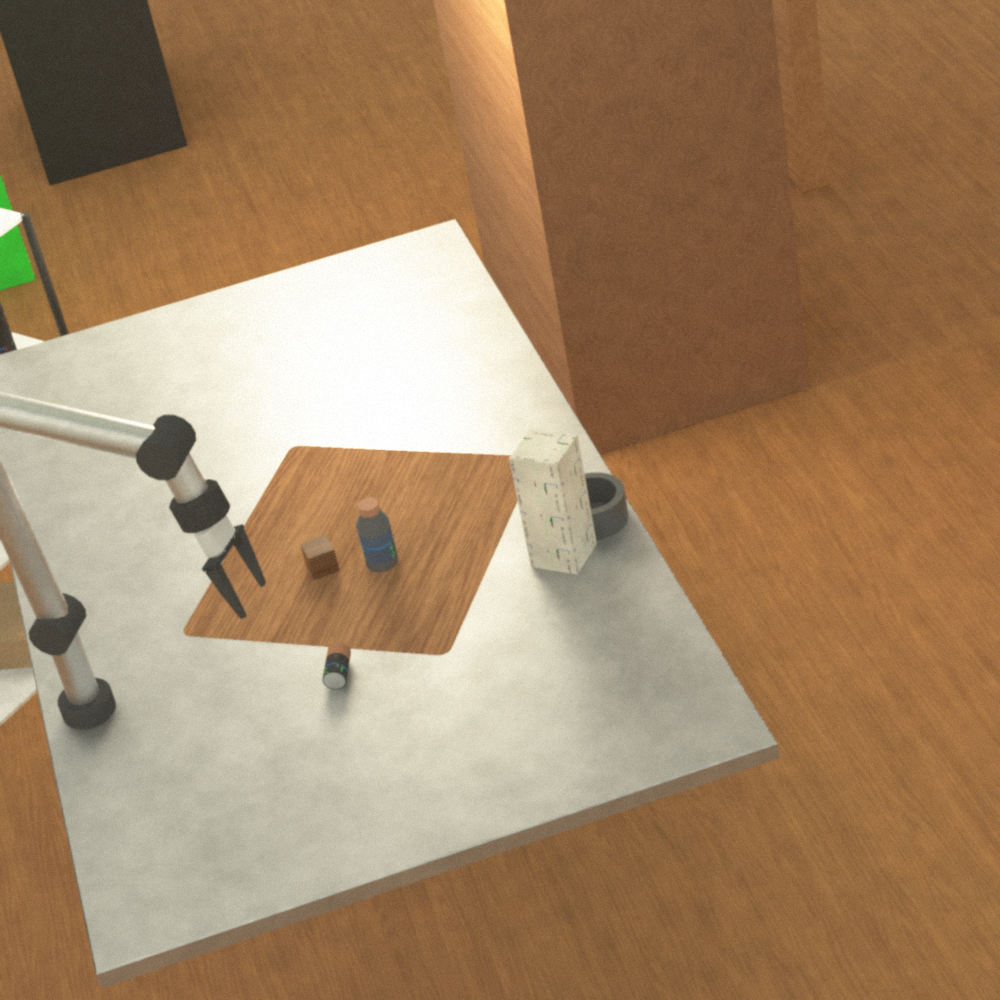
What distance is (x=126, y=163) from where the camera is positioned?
5922 millimetres

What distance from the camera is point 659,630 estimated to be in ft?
10.148

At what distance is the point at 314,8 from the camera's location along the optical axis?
256.07 inches

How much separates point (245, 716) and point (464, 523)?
1.552 ft

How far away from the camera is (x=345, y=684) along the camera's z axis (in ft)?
10.165

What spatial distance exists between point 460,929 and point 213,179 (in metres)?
2.712

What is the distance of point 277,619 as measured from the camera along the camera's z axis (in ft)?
10.652

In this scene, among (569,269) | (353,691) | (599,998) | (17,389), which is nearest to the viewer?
(353,691)

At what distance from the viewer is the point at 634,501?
4.430 m

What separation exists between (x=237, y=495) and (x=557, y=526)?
0.591 metres

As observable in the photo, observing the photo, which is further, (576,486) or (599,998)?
(599,998)

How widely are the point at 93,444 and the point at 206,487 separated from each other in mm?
151

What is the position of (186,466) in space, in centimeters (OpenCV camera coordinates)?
(-39.2, -4.2, 283.7)

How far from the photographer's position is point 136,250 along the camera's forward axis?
554.9 centimetres

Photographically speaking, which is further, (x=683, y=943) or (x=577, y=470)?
(x=683, y=943)

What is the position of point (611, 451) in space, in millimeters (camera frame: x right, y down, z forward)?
(225, -98, 4572)

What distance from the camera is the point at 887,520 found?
4257 millimetres
